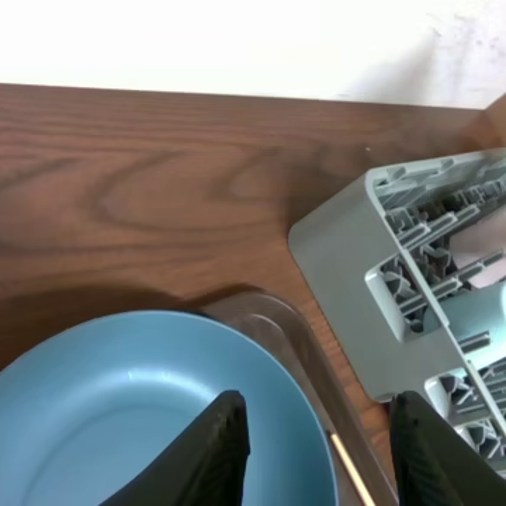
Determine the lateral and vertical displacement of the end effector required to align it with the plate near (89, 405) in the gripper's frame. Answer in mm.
left 128 mm and down 113 mm
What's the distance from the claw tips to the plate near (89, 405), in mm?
206 mm
